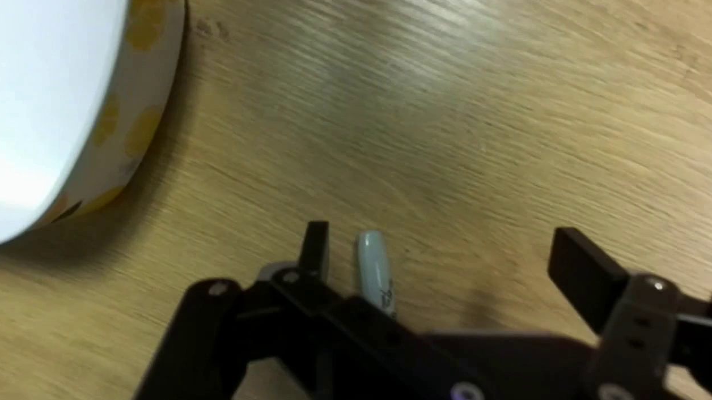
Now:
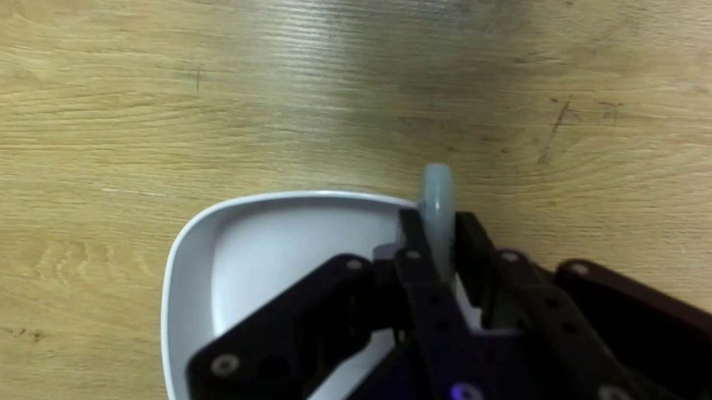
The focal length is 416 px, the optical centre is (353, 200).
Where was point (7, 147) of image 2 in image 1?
out of view
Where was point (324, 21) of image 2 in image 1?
out of view
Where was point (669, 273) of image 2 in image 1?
[457, 172]
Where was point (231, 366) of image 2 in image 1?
on the gripper
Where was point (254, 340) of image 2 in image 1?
on the gripper
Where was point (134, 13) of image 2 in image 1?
out of view
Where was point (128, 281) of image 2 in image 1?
out of view
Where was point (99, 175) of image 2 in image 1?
out of view
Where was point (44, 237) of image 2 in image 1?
out of view
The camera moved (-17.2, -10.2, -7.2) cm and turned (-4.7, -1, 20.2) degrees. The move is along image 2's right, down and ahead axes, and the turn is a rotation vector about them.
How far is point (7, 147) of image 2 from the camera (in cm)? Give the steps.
Same point in image 1: out of view, so can't triangulate
Depth ≈ 28.2 cm
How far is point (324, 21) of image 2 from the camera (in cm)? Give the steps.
Same point in image 1: out of view, so can't triangulate
Depth ≈ 26.7 cm
